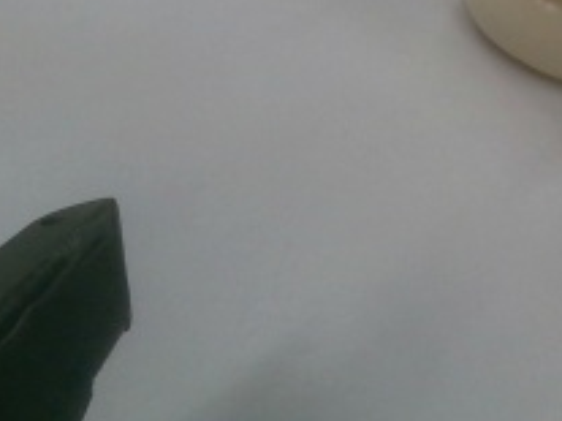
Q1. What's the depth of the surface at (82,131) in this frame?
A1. Around 192 millimeters.

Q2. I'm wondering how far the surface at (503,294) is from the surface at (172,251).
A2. Around 93 millimeters.

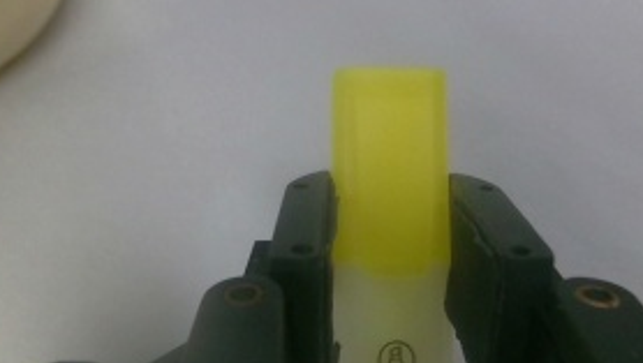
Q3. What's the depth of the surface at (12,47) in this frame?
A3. Around 164 millimeters.

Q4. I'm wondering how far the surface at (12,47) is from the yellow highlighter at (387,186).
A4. Around 138 millimeters.

